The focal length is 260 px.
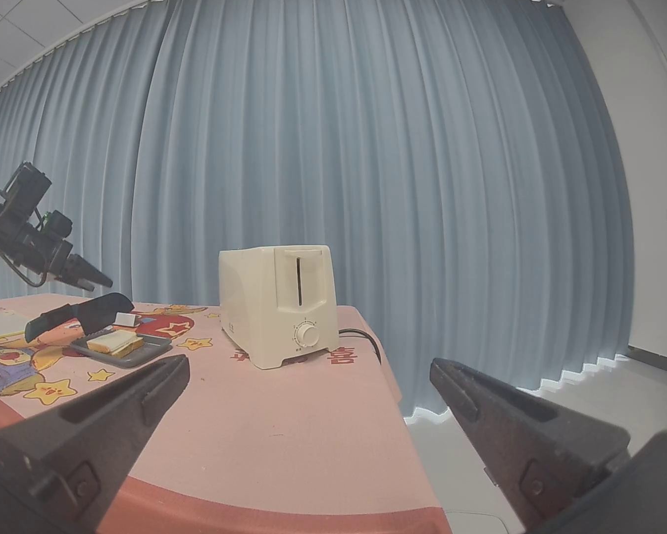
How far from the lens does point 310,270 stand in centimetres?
36.2

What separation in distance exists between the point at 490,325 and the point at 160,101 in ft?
7.158

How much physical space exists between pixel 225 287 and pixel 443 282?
105.8 cm

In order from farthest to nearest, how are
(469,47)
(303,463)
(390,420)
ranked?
1. (469,47)
2. (390,420)
3. (303,463)

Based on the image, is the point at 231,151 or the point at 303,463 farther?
the point at 231,151

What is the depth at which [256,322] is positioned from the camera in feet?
1.071

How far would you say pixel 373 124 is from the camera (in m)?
1.163

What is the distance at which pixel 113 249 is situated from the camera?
115.5cm

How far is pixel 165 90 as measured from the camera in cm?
110.7

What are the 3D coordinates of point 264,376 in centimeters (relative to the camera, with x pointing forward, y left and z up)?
(30.6, 8.3, -13.7)

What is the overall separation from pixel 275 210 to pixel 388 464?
1.121 meters

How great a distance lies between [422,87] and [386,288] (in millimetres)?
1063

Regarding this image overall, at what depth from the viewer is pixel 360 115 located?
1.136 metres

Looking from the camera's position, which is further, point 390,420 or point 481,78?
point 481,78

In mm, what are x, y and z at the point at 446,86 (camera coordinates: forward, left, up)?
(1129, -630, 940)

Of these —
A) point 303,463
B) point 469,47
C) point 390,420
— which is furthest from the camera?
point 469,47

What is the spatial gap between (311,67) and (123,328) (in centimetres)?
141.6

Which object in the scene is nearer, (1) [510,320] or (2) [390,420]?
(2) [390,420]

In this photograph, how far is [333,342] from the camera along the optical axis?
38.9 cm

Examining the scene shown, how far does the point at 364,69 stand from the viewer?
3.701 ft

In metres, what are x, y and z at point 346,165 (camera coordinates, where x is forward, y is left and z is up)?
(1.177, -0.070, 0.483)

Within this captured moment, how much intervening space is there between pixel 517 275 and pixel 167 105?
214.1 centimetres

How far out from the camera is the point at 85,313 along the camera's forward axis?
14.17 inches
